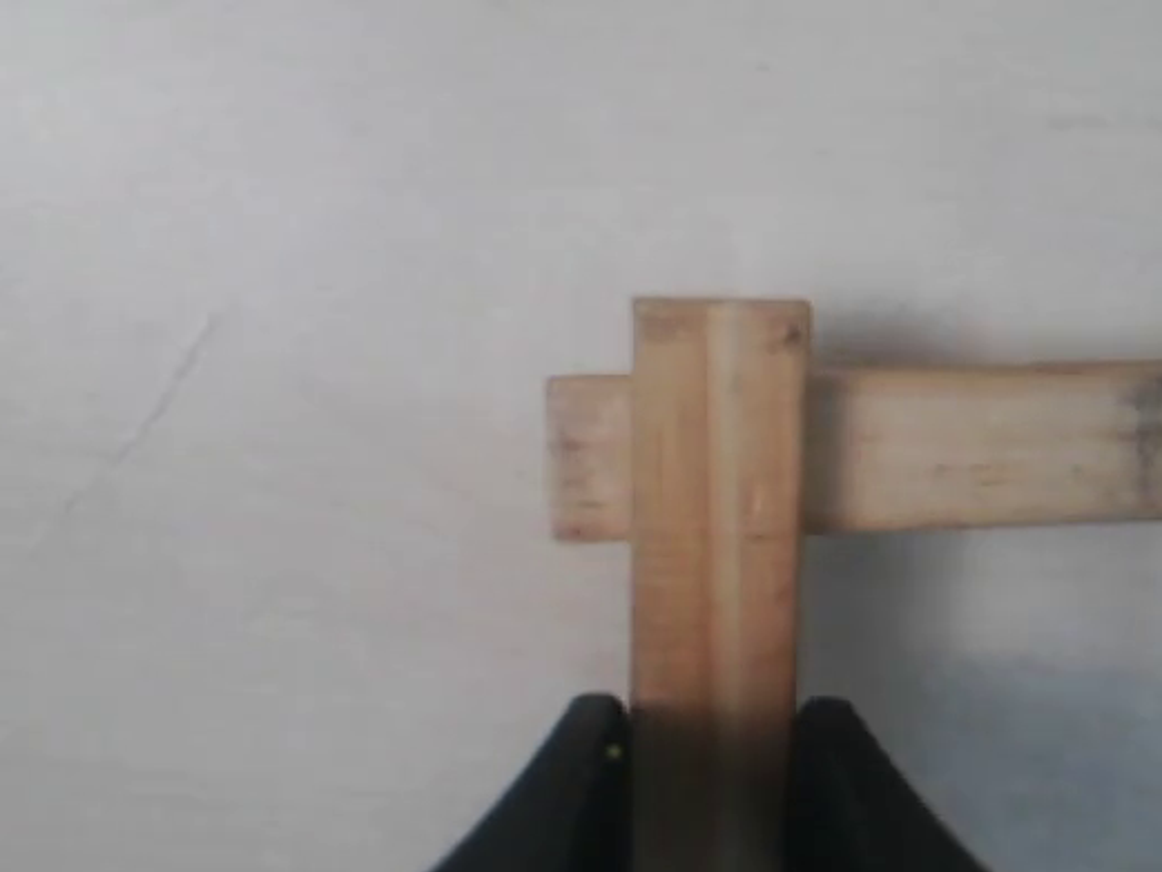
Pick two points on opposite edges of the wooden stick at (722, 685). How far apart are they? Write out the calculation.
True span ≈ 1.5 cm
Edges: (634, 682), (792, 688)
Span in pixels = √((792 - 634)² + (688 - 682)²) = 158 px
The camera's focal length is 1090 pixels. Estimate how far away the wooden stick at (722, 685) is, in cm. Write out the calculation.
Distance from the camera = focal length × true span / span in pixels = 1090 × 1.5 / 158 = 10.3 cm
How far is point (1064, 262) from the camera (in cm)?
13.3
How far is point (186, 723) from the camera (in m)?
0.152
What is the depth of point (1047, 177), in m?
0.131
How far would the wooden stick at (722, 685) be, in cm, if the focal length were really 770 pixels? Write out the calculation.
Distance from the camera = focal length × true span / span in pixels = 770 × 1.5 / 158 = 7.3 cm
